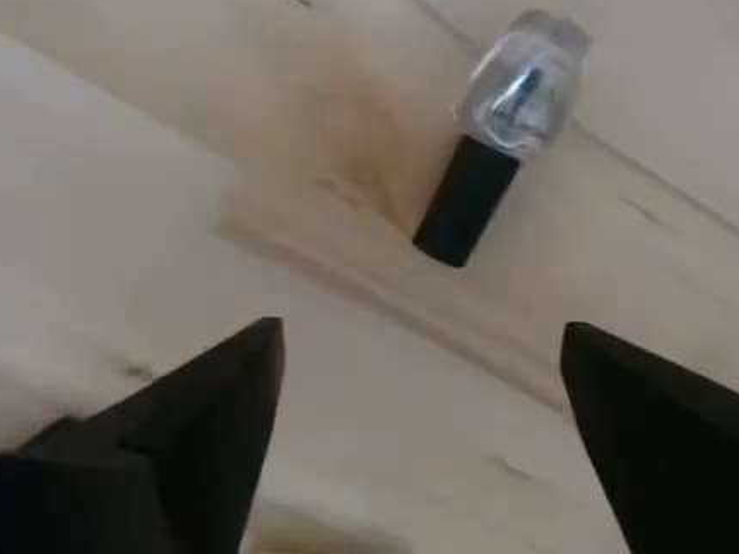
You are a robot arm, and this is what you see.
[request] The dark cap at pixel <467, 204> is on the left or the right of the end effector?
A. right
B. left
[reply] A
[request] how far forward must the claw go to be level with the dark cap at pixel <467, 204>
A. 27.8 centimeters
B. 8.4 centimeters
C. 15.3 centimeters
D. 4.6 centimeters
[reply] D
